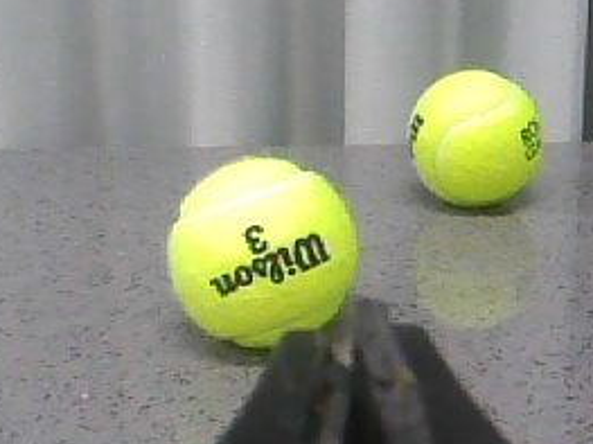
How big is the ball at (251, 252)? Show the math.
Physical span ≈ 6.7 cm
Edges: (167, 252), (357, 252)
Span in the image = 357 − 167 = 190 px
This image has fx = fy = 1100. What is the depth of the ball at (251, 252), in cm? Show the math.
Distance from the camera = focal length × physical span / span in the image = 1100 × 6.7 / 190 = 38.8 cm
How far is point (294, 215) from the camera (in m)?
0.38
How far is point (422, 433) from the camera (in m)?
0.09
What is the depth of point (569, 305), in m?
0.44
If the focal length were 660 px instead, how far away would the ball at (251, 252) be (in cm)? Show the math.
Distance from the camera = focal length × physical span / span in the image = 660 × 6.7 / 190 = 23.3 cm
